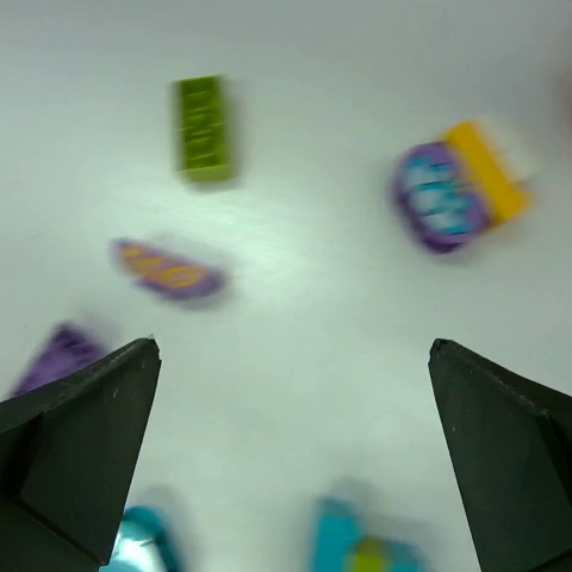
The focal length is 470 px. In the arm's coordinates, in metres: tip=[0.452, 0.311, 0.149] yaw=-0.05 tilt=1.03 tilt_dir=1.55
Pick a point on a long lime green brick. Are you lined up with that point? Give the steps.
Long lime green brick: pixel (204, 136)
Going straight down, the gripper lands at: (307, 359)
Gap right in the picture ~ -0.063 m
Gap up in the picture ~ 0.137 m
Picture right, in the arm's axes = (cos(yaw), sin(yaw)) = (cos(-0.05), sin(-0.05)) = (0.999, -0.050)
Picture up, in the arm's axes = (-sin(yaw), cos(yaw)) = (0.050, 0.999)
Move = gap right * picture right + gap up * picture up = -0.063 * (0.999, -0.050) + 0.137 * (0.050, 0.999) = (-0.056, 0.140) m
Goal = tip + move = (0.452, 0.311) + (-0.056, 0.140) = (0.396, 0.451) m
Length of the move = sqrt((-0.056)**2 + 0.140**2) = 0.151 m
Lined up (within 0.02 m)? 0.151 >= 0.02, so no
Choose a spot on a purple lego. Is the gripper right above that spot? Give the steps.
Purple lego: pixel (445, 213)
Going straight down, the gripper lands at: (307, 359)
Gap right in the picture ~ 0.079 m
Gap up in the picture ~ 0.081 m
Picture right, in the arm's axes = (cos(yaw), sin(yaw)) = (cos(-0.05), sin(-0.05)) = (0.999, -0.050)
Picture up, in the arm's axes = (-sin(yaw), cos(yaw)) = (0.050, 0.999)
Move = gap right * picture right + gap up * picture up = 0.079 * (0.999, -0.050) + 0.081 * (0.050, 0.999) = (0.083, 0.077) m
Goal = tip + move = (0.452, 0.311) + (0.083, 0.077) = (0.535, 0.388) m
Length of the move = sqrt(0.083**2 + 0.077**2) = 0.113 m
Lined up (within 0.02 m)? 0.113 >= 0.02, so no
